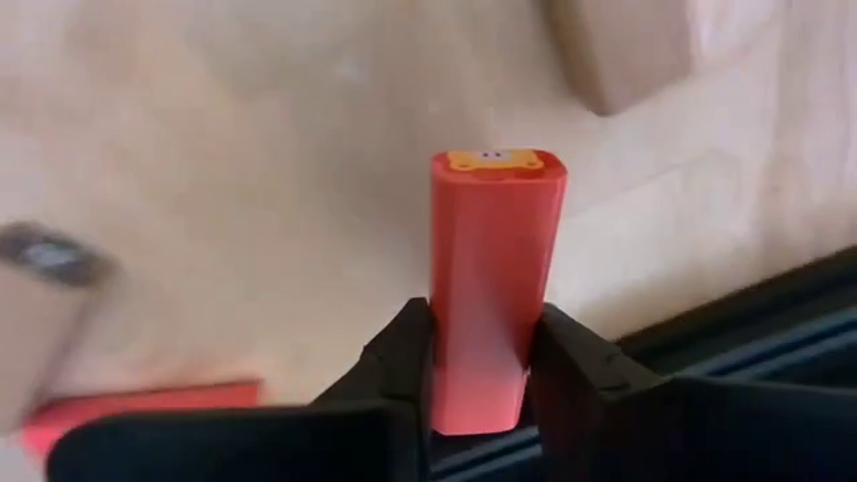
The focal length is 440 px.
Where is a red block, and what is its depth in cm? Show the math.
Position in the image: (490, 281)
Endpoints: (431, 291), (544, 293)
Size in the image = √((544 - 431)² + (293 - 291)²) = 113 px
Real size ≈ 2.2 cm
Depth = focal length × real size / size in the image = 440 × 2.2 / 113 = 8.6 cm
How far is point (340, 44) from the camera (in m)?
0.097
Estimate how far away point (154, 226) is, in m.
0.118
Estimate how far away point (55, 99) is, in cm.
9.8
